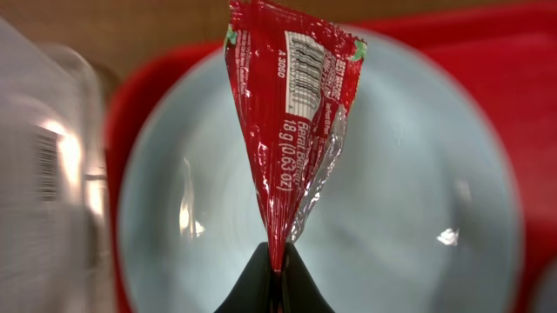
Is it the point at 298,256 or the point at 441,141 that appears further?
the point at 441,141

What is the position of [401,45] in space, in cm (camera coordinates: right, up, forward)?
(6.9, 6.3, 15.8)

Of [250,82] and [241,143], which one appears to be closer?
[250,82]

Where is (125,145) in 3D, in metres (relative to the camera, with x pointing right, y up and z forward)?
(-0.075, 0.006, 0.138)

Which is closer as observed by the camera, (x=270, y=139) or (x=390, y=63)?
(x=270, y=139)

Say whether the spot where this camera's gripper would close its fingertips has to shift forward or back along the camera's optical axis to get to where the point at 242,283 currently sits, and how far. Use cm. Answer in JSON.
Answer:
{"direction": "back", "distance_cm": 2.9}

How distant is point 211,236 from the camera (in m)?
0.14

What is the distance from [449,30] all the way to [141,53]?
0.17 m

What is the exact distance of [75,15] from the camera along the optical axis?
151 millimetres

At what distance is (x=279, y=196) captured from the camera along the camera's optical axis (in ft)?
0.27

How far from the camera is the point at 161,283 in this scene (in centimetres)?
12.7

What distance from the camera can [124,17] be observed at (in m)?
0.15

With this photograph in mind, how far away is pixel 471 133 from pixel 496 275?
67 millimetres

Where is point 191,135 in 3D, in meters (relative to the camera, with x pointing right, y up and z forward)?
(-0.042, 0.011, 0.138)

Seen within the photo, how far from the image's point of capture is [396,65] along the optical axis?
0.14m

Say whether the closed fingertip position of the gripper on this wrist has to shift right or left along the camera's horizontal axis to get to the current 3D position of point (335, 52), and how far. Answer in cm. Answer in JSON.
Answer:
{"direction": "right", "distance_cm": 2.1}

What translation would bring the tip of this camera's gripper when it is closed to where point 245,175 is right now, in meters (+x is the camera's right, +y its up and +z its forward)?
(-0.016, 0.025, 0.046)

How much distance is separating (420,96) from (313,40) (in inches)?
2.95

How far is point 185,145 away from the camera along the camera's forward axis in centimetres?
13.7

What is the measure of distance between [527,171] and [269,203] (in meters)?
0.16

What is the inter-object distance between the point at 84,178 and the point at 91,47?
0.07 metres

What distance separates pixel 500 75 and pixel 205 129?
16.8 centimetres

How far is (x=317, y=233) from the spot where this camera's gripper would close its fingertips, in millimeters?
50

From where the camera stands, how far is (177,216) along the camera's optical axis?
0.14 metres

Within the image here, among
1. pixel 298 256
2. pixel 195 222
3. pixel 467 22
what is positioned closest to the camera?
pixel 298 256

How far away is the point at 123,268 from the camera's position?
12.6 cm

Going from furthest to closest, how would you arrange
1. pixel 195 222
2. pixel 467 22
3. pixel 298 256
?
pixel 467 22
pixel 195 222
pixel 298 256
